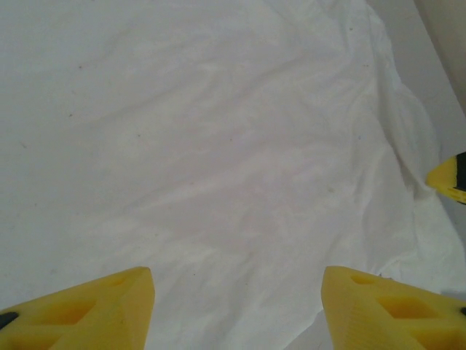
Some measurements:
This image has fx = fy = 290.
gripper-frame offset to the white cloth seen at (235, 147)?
Left 0.1 cm, then down 3.2 cm, then forward 21.2 cm
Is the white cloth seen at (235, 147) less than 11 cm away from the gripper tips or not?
Nope
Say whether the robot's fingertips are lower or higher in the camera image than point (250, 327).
Higher
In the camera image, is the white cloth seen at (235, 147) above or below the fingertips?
Above
